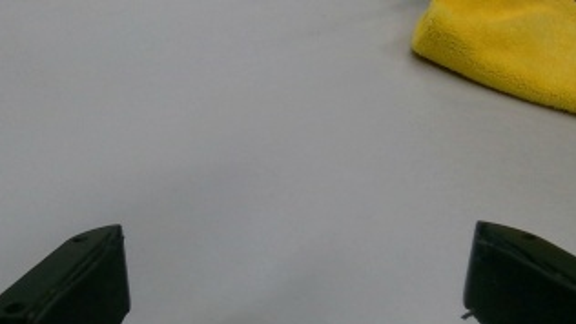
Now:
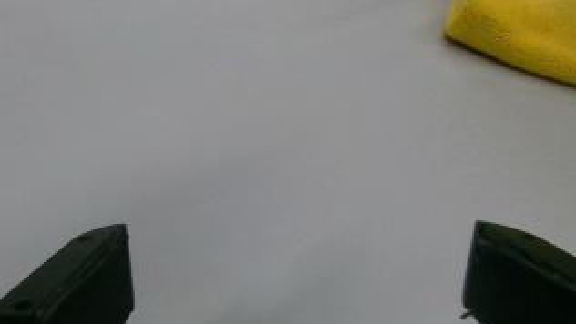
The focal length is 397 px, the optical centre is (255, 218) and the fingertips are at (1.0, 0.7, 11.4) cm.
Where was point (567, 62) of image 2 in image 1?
[524, 79]
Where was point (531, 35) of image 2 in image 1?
[491, 53]
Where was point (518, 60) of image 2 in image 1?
[480, 76]
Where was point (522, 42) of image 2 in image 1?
[483, 59]
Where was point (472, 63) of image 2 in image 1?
[438, 78]
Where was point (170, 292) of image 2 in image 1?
[162, 293]
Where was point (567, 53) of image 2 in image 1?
[524, 70]
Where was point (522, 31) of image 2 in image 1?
[483, 49]
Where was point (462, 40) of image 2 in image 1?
[427, 57]
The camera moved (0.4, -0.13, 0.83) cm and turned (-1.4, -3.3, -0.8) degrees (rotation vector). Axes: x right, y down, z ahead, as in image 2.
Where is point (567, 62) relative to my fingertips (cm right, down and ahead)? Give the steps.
In image 1: (524, 79)
Lens distortion: small
With the camera's turn undone = (524, 79) rotated by (1.4, 3.3, 0.8) degrees = (564, 66)
Shift in y = 66 - 62 = 4 px, too small to triangulate
Depth by eye ~ 24.9 cm
Right of the camera ~ 19.8 cm
Down from the camera ~ -9.9 cm
Offset = (right, down, depth) - fingertips = (19.8, -9.9, 24.9) - (1.0, 0.7, 11.4) = (18.8, -10.6, 13.5) cm
Between the fingers? no
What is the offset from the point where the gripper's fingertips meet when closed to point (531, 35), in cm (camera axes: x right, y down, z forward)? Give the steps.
In image 1: (491, 53)
Lens distortion: small
With the camera's turn undone = (491, 53) rotated by (1.4, 3.3, 0.8) degrees = (528, 39)
Shift in y = 39 - 35 = 4 px, too small to triangulate
Depth by eye ~ 25.4 cm
Right of the camera ~ 17.8 cm
Down from the camera ~ -11.9 cm
Offset = (right, down, depth) - fingertips = (17.8, -11.9, 25.4) - (1.0, 0.7, 11.4) = (16.8, -12.6, 14.0) cm
Between the fingers? no
